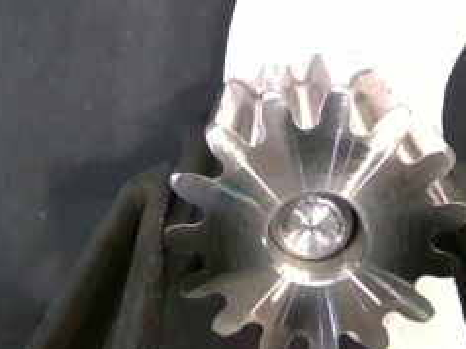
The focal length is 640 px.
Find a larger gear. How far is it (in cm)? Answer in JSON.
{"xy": [320, 236], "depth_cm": 10.7}
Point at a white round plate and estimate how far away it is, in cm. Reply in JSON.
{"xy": [394, 6], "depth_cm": 12.1}
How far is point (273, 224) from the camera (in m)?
0.107
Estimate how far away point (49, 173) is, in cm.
14.9
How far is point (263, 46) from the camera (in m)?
0.125
